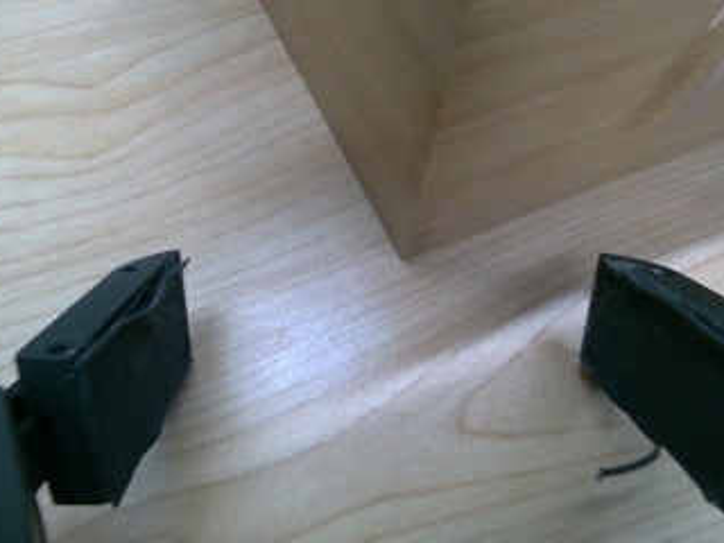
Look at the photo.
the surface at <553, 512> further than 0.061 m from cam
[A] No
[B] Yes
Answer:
B
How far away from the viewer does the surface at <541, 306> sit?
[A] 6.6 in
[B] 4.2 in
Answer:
B
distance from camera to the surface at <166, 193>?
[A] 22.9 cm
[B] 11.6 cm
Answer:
B
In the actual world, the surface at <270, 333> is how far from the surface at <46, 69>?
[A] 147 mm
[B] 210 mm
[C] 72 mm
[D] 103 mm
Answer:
D
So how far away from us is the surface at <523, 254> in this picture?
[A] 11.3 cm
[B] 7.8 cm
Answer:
A
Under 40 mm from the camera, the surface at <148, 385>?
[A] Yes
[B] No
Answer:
B
